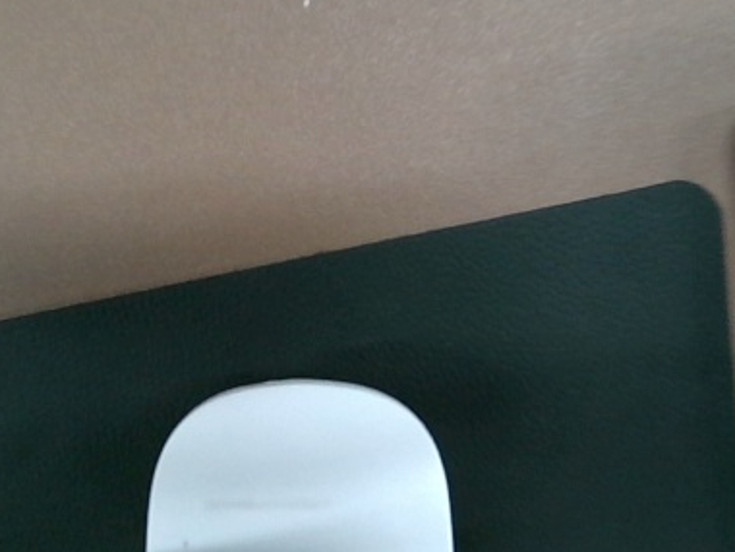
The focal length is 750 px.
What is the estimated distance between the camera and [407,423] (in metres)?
0.15

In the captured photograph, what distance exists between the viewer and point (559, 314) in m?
0.17

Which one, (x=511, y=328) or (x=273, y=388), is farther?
(x=511, y=328)

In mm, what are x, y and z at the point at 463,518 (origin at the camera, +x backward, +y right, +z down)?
(-179, 23, 59)

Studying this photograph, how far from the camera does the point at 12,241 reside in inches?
6.28

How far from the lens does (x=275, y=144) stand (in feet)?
0.52

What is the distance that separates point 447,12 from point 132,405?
10.9cm

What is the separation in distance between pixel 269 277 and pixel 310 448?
39 mm

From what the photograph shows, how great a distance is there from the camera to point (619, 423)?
177 millimetres

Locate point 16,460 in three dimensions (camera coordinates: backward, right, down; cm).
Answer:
(-16.9, -8.1, 4.3)

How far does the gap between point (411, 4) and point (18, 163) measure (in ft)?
0.29

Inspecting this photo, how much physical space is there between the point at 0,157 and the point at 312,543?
0.335 feet

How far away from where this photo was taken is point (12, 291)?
0.530ft

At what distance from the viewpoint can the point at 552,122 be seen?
0.533 ft

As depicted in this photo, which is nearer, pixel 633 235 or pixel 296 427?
pixel 296 427

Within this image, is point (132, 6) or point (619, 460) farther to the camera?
point (619, 460)

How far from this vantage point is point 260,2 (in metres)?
0.15

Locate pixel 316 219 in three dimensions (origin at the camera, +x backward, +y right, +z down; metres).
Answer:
(-0.163, -0.011, -0.012)

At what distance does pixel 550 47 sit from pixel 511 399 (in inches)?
3.07

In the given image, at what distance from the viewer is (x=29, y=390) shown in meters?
0.17

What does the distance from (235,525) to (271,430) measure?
0.065 feet
